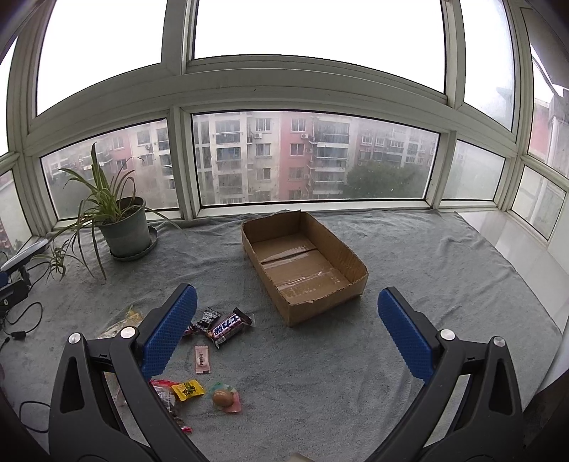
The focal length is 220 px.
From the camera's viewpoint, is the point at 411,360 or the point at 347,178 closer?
the point at 411,360

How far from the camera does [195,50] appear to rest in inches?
15.85

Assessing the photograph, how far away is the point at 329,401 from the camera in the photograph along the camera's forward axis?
0.22 metres

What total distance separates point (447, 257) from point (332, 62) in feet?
2.03

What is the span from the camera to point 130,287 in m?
0.37

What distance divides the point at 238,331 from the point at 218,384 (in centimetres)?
10.0

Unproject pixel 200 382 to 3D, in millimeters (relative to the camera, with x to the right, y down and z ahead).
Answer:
(-122, 226, 235)

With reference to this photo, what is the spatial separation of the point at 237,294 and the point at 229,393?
0.20 metres

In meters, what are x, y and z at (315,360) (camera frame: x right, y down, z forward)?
(0.045, 0.203, 0.281)

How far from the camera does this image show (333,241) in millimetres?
461

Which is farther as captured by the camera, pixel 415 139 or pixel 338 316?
pixel 415 139

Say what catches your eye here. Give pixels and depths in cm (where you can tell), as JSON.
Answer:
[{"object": "egg-shaped sweet", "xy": [223, 397], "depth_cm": 20.7}, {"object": "dark chocolate bar", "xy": [229, 326], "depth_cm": 30.7}, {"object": "open cardboard box", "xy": [302, 263], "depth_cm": 46.9}, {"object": "pink sachet", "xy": [201, 359], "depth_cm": 26.6}, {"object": "white sill", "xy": [515, 231]}, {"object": "yellow sweet", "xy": [187, 389], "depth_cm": 21.0}]

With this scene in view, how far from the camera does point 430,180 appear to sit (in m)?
0.71

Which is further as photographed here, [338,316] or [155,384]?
[338,316]

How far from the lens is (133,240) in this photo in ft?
1.41

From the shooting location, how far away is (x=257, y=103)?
475 mm

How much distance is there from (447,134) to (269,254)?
740mm

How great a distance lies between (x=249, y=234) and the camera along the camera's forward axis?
1.666 ft
